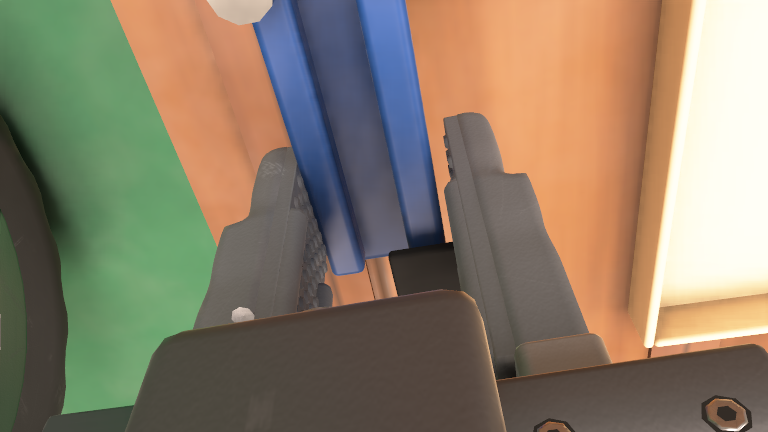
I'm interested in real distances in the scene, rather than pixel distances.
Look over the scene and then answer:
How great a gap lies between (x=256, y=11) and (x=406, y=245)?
0.255ft

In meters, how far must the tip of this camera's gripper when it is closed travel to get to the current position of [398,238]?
0.017

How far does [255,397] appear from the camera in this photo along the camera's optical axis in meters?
0.050

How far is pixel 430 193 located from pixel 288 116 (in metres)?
0.035

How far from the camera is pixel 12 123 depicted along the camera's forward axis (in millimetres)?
380

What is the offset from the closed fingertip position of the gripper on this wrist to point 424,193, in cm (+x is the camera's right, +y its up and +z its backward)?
(0.9, -0.5, 2.2)

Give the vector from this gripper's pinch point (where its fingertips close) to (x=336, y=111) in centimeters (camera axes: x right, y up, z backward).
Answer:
(-1.0, 1.4, 1.7)

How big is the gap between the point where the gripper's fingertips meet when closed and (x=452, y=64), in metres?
0.057

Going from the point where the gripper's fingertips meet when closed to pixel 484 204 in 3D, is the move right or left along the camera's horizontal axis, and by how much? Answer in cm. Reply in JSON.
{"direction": "right", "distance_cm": 1.9}

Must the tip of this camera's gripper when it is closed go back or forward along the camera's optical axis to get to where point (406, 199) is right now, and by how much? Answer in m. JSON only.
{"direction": "back", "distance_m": 0.021}

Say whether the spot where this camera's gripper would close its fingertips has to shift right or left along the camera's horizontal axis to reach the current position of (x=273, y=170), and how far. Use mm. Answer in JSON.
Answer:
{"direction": "left", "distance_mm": 25}

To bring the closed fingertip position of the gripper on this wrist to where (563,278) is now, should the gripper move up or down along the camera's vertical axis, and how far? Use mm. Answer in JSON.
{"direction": "down", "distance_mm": 20}

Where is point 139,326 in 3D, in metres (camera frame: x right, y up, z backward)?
(-0.196, -0.088, -0.492)

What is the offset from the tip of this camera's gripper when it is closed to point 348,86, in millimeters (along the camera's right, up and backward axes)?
(-7, 19, 21)

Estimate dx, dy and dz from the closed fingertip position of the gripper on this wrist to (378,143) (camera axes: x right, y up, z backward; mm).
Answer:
(-1, 7, 12)

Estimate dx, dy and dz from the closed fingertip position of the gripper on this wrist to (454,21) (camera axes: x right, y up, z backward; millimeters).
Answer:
(22, 49, -28)

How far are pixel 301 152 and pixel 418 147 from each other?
0.028 meters

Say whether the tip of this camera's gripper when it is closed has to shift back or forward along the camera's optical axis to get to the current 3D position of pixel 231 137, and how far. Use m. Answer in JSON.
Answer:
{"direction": "forward", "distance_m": 0.050}

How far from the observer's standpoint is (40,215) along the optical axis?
38.3 centimetres

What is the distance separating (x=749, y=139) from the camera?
0.210 metres
